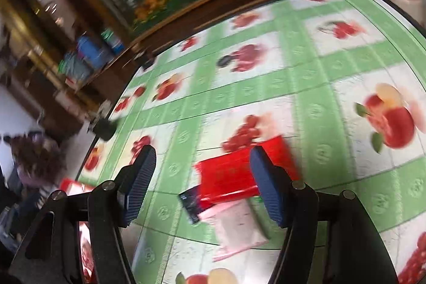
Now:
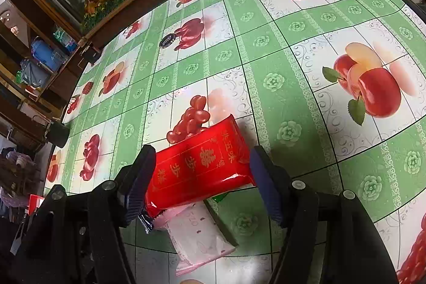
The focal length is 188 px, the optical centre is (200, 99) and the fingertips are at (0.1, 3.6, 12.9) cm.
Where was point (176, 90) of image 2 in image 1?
[232, 107]
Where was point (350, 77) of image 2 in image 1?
[375, 113]
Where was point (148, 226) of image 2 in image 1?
[191, 219]
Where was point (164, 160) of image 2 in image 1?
[217, 165]
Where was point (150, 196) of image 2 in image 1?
[203, 193]
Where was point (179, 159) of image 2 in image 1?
[230, 165]
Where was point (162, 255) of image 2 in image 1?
[199, 245]
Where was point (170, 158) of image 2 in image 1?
[223, 163]
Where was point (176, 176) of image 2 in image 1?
[227, 179]
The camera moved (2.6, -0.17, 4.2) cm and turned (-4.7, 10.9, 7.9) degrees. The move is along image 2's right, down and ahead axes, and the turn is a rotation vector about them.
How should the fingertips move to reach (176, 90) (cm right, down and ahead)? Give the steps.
In image 1: (232, 107)
Lens distortion: small
Corrected for the turn = (232, 107) rotated by (4.7, -10.9, -7.9) degrees = (196, 90)
Parallax in x = 196 - 176 = 20 px
Pixels from centre = 196 - 200 = -4 px
Depth = (focal length × move right - pixels from centre × move ahead) / parallax = (188 × 2.6 - (-4) × 4.2) / 20 = (488.8 - (-16.8)) / 20 = 505.6 / 20 = 25.3 cm
Right of the camera = (x - centre x) × depth / focal length = (176 - 200) × 25.3 / 188 = -3.2 cm
Down from the camera = (y - centre y) × depth / focal length = (90 - 99) × 25.3 / 188 = -1.2 cm
Offset = (right, down, depth) - fingertips = (-3.2, -1.2, 25.3) - (0.1, 3.6, 12.9) = (-3.3, -4.8, 12.4) cm
Is that point where the fingertips would close? no
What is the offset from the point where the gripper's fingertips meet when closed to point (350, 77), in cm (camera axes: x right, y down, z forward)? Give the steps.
In image 1: (375, 113)
Lens distortion: too large to triangulate
Estimated depth ≈ 13.6 cm
Right of the camera ≈ 14.2 cm
Down from the camera ≈ -2.1 cm
Offset = (right, down, depth) - fingertips = (14.2, -2.1, 13.6) - (0.1, 3.6, 12.9) = (14.1, -5.7, 0.7) cm
Is that point where the fingertips would close? no
